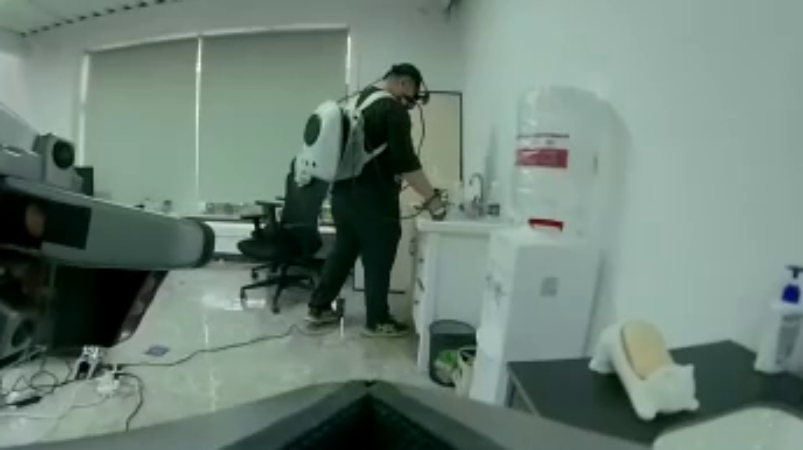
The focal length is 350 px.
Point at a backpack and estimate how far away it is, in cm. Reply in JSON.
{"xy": [334, 152], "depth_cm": 180.7}
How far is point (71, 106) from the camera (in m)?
3.410
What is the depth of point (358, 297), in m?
2.601
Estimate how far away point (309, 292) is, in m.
2.700
